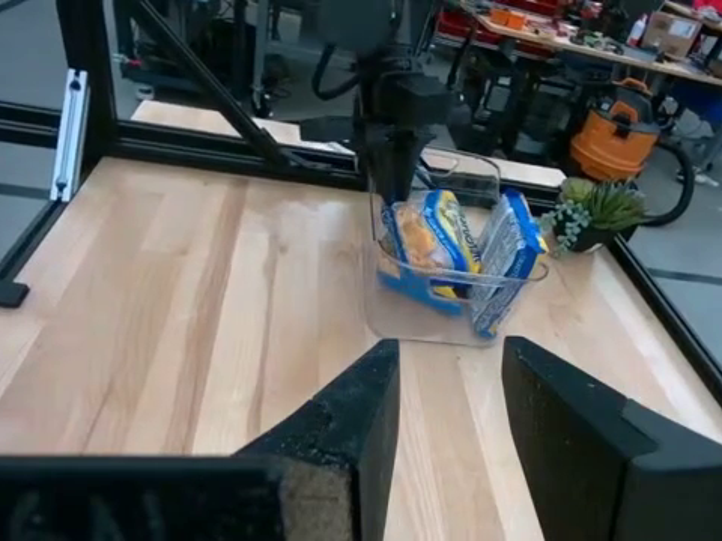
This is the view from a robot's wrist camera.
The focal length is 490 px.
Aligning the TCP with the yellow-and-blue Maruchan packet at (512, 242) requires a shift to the right.
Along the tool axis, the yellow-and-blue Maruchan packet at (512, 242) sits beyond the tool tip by 14 in.
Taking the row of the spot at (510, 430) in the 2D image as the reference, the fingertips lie above it.
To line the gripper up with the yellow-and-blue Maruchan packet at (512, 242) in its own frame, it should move 4 in to the right and 3 in down.
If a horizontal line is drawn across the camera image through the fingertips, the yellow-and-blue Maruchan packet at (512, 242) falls above it.
